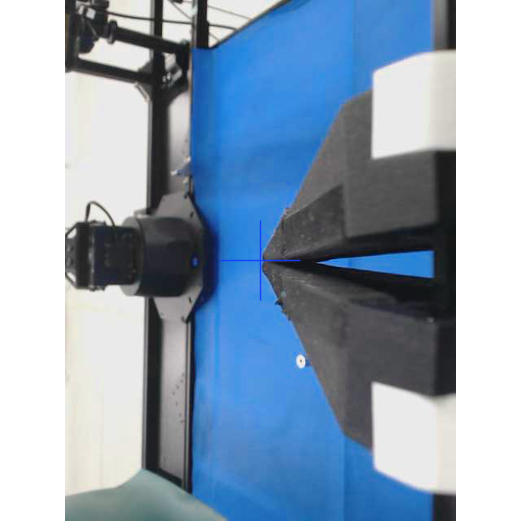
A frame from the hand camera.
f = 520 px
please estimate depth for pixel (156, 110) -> Roughly 32.2 inches.
